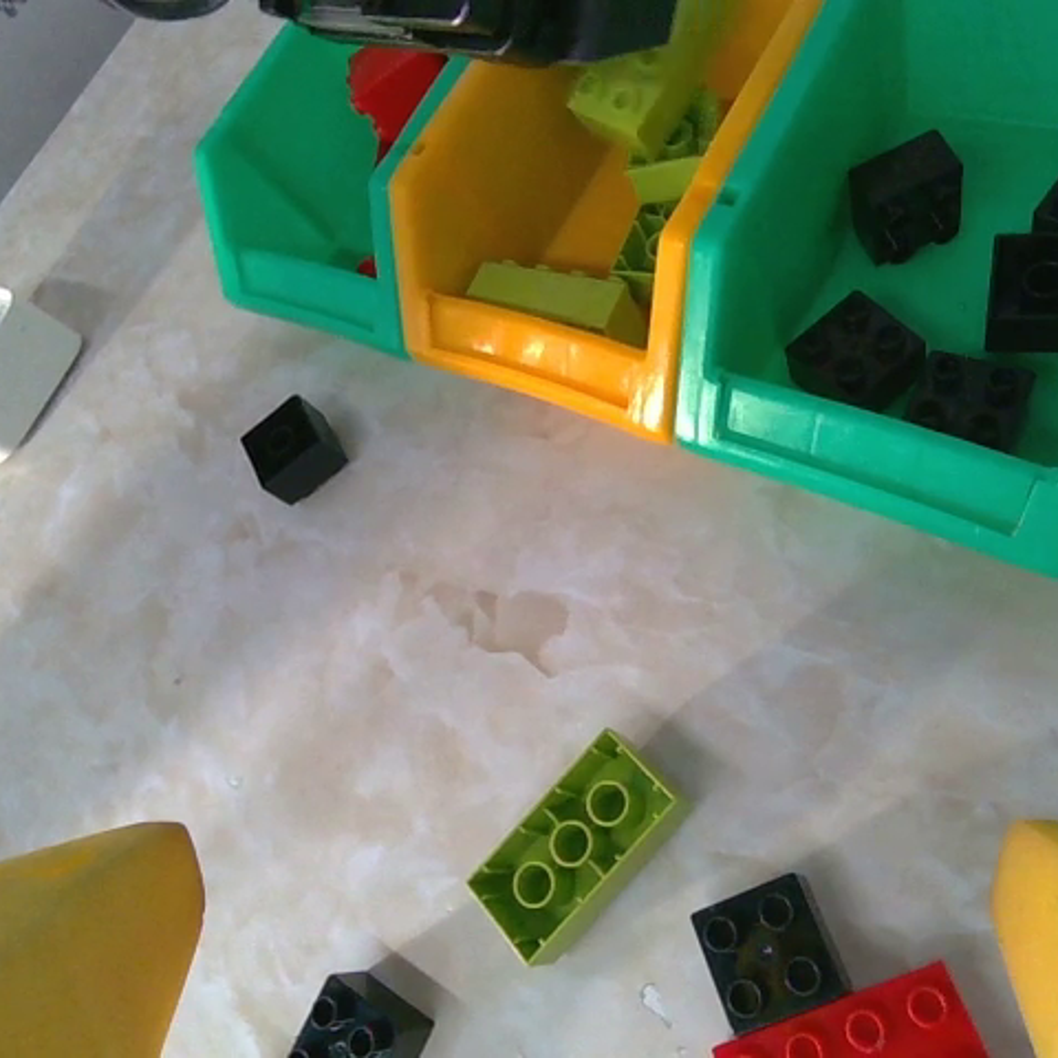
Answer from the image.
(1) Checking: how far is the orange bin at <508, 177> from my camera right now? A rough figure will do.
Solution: 34 centimeters.
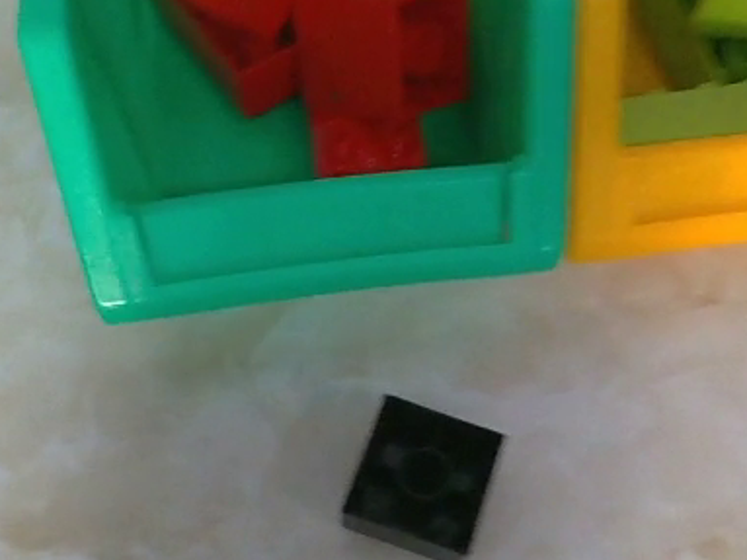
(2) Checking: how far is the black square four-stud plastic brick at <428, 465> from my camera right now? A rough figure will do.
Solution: 19 centimeters.
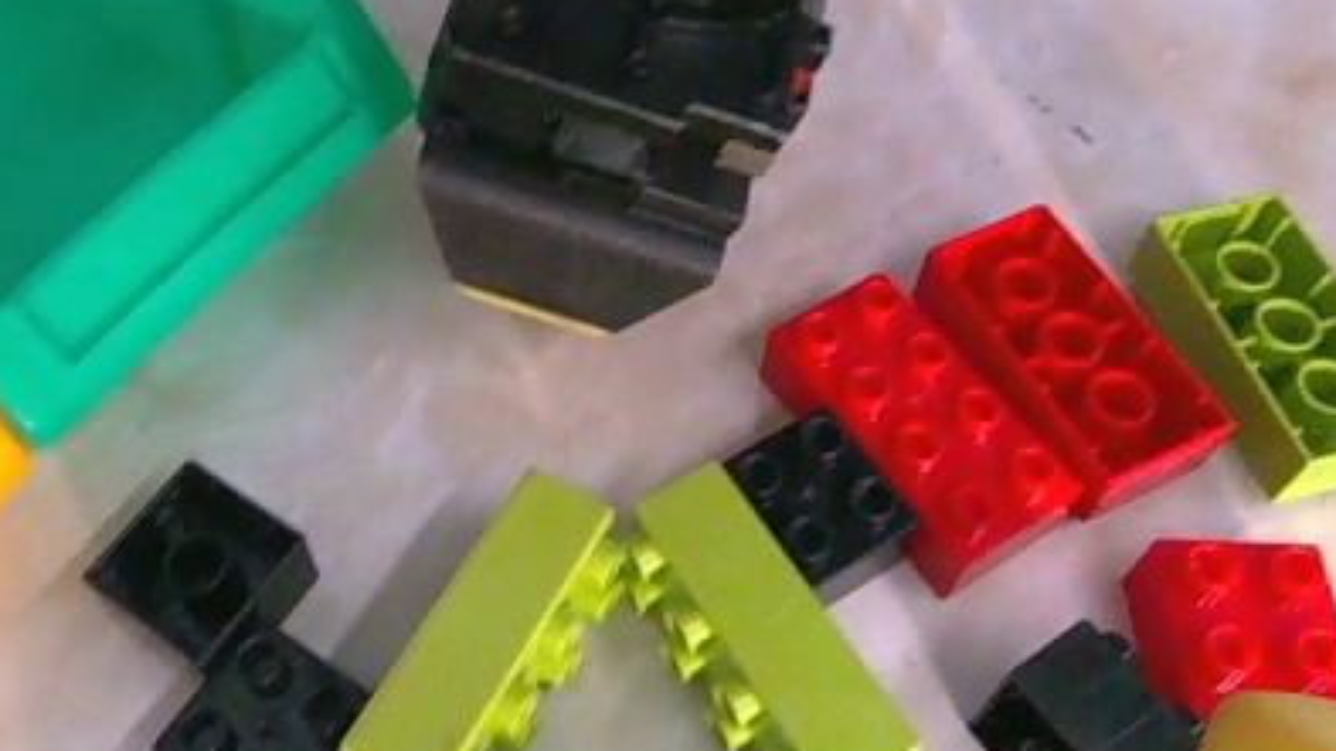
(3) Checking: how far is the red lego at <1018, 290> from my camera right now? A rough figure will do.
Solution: 30 centimeters.
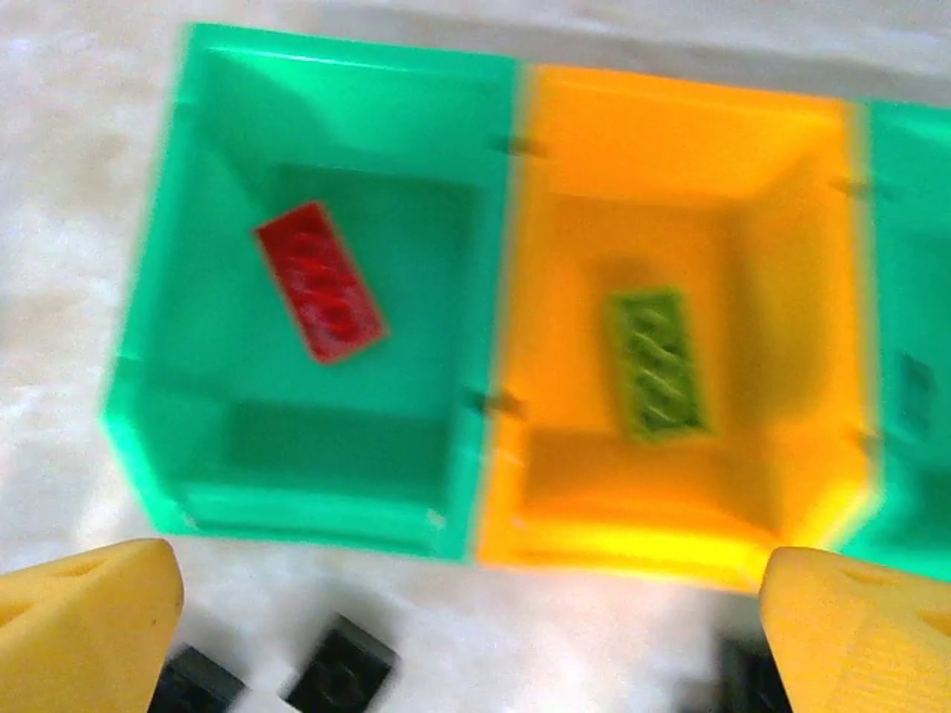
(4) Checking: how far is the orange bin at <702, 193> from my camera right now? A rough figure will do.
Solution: 26 centimeters.
